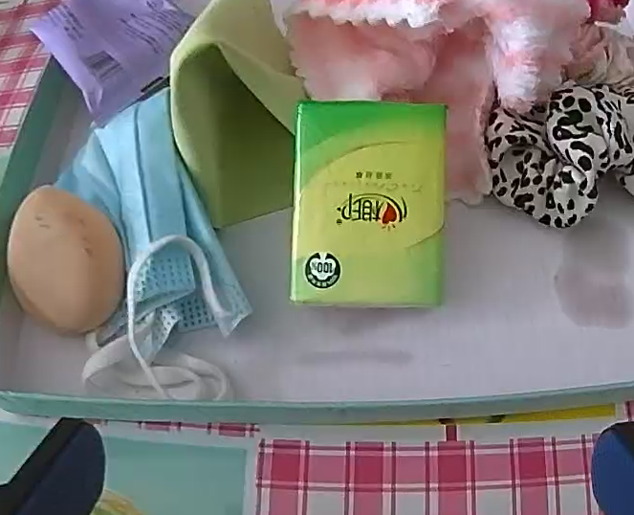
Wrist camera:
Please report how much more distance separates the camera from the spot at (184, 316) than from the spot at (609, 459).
approximately 3.9 inches
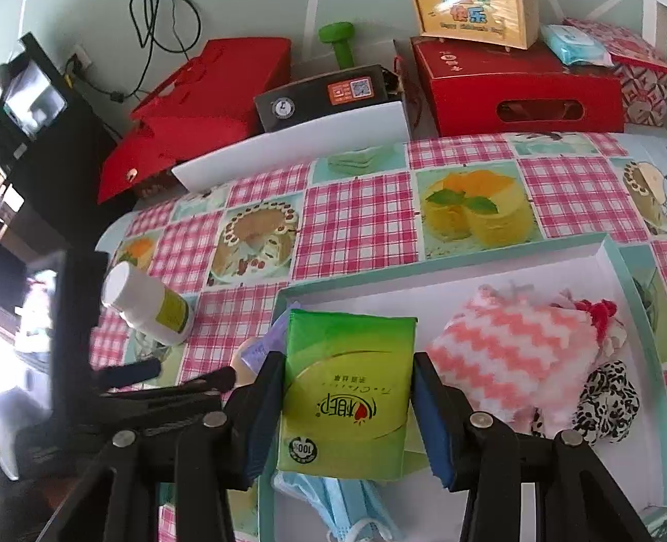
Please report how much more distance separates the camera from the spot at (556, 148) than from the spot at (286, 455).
approximately 7.1 inches
